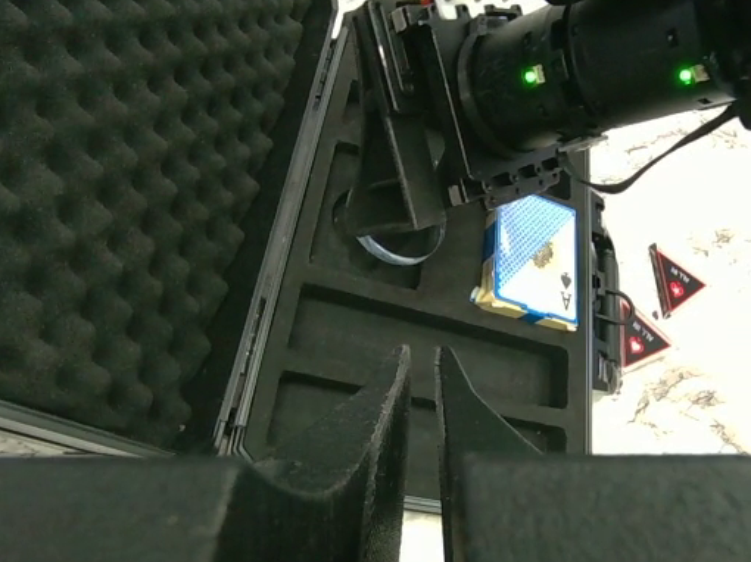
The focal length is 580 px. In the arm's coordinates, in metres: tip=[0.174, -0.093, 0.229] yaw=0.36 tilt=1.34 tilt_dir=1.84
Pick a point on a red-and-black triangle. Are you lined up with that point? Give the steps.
Red-and-black triangle: pixel (675, 281)
Where the gripper would land if it went straight down: (293, 469)
Offset right in the image: about 0.311 m
Offset up in the image: about 0.177 m
Image right, in the arm's axes = (cos(yaw), sin(yaw)) = (cos(0.36), sin(0.36)) = (0.936, 0.352)
Image up, in the arm's axes = (-sin(yaw), cos(yaw)) = (-0.352, 0.936)
Move = offset right * image right + offset up * image up = 0.311 * (0.936, 0.352) + 0.177 * (-0.352, 0.936) = (0.229, 0.275) m
New position = tip + move = (0.174, -0.093) + (0.229, 0.275) = (0.403, 0.182) m
Length of the move = sqrt(0.229^2 + 0.275^2) = 0.358 m
Lined up (within 0.02 m)? 0.358 >= 0.02, so no
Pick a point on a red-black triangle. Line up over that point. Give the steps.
Red-black triangle: pixel (642, 340)
Where the gripper would land if it went straight down: (293, 469)
Offset right in the image: about 0.265 m
Offset up in the image: about 0.114 m
Image right, in the arm's axes = (cos(yaw), sin(yaw)) = (cos(0.36), sin(0.36)) = (0.936, 0.352)
Image up, in the arm's axes = (-sin(yaw), cos(yaw)) = (-0.352, 0.936)
Move = offset right * image right + offset up * image up = 0.265 * (0.936, 0.352) + 0.114 * (-0.352, 0.936) = (0.208, 0.200) m
New position = tip + move = (0.174, -0.093) + (0.208, 0.200) = (0.382, 0.107) m
Length of the move = sqrt(0.208^2 + 0.200^2) = 0.289 m
Lined up to begin with (within 0.02 m)? 0.289 >= 0.02, so no
